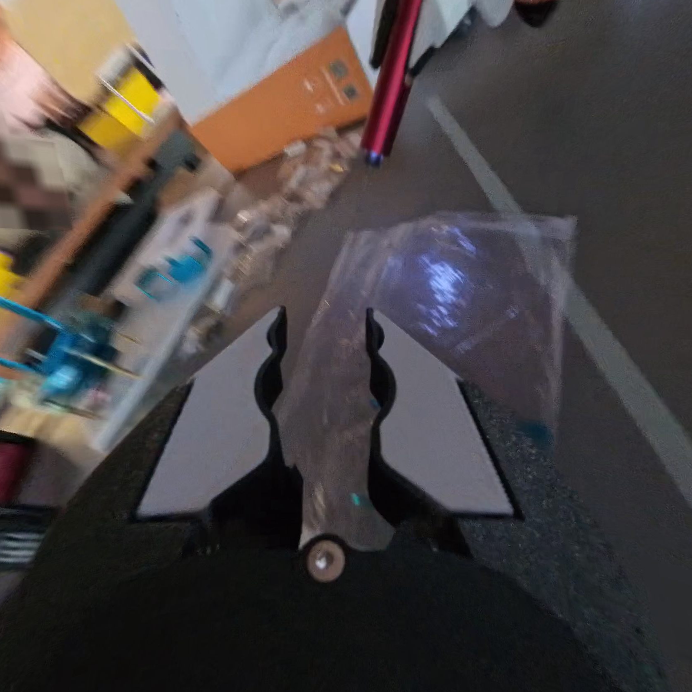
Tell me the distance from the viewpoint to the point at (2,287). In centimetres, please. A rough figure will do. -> 116
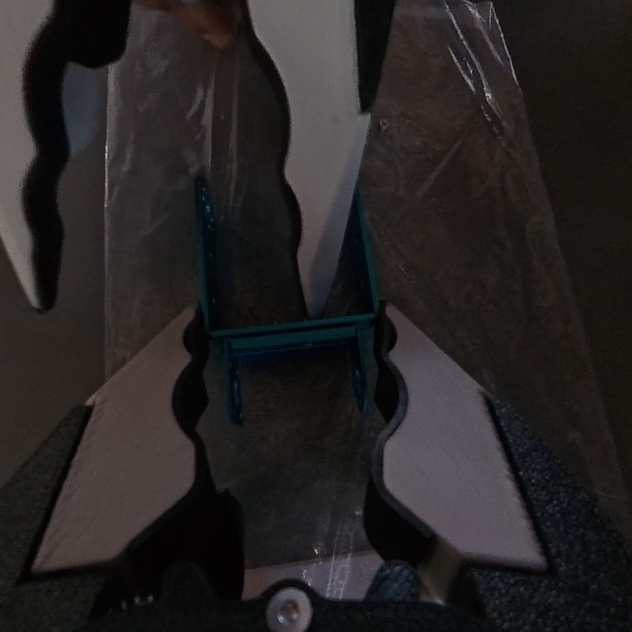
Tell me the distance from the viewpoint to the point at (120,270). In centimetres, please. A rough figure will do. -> 16
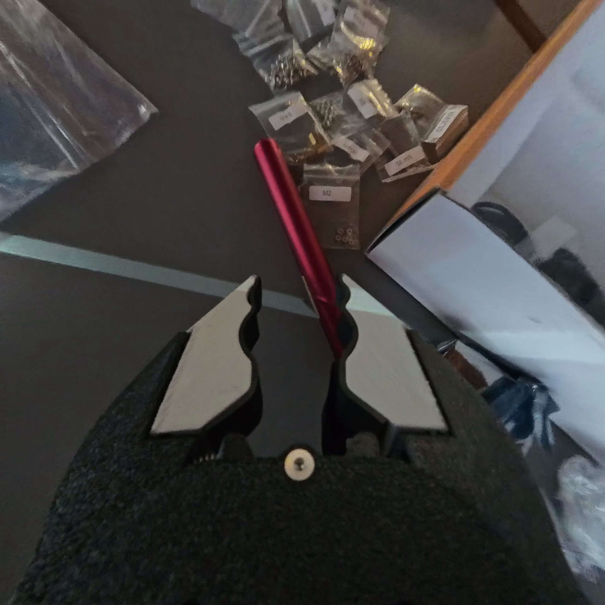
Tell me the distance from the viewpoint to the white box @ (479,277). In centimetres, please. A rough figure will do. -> 12
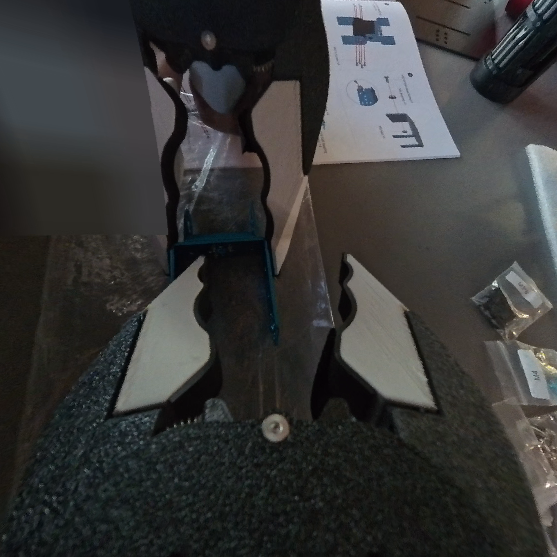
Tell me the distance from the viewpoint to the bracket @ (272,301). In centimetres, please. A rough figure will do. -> 14
